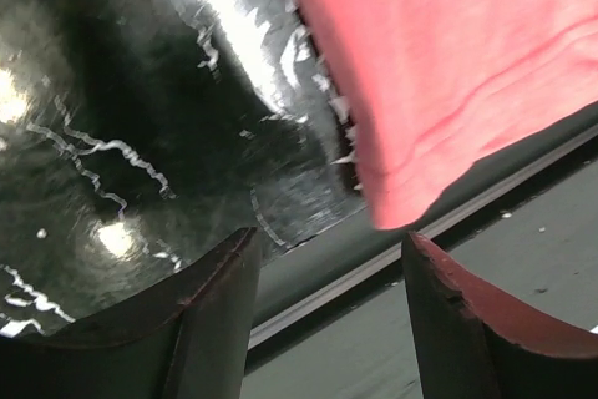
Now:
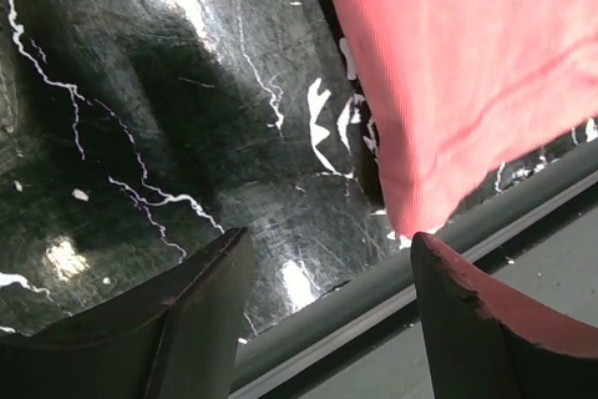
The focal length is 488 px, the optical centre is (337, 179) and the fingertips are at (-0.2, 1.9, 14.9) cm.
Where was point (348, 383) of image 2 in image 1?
[327, 344]
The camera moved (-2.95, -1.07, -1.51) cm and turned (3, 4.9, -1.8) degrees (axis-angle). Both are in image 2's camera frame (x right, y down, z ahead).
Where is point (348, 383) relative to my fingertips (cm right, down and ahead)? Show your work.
Match in image 1: (327, 344)
Lens distortion: small
Corrected for the turn = (327, 344) rotated by (-3, -4.9, 1.8) degrees = (279, 373)
Disparity in x = 279 − 348 = -69 px
Pixels from centre = 279 − 337 = -58 px
Depth = (focal length × move right − pixels from centre × move ahead) / disparity = (488 × (-2.95) − (-58) × (-1.51)) / (-69) = (-1439.6 − 87.58) / (-69) = -1527.18 / (-69) = 22.1 cm
Right of the camera = (x − centre x) × depth / focal length = (348 − 337) × 22.1 / 488 = 0.5 cm
Down from the camera = (y − centre y) × depth / focal length = (383 − 179) × 22.1 / 488 = 9.2 cm
Offset = (right, down, depth) − fingertips = (0.5, 9.2, 22.1) − (-0.2, 1.9, 14.9) = (0.7, 7.3, 7.2) cm
If I closed now, would that point be between the fingertips? no
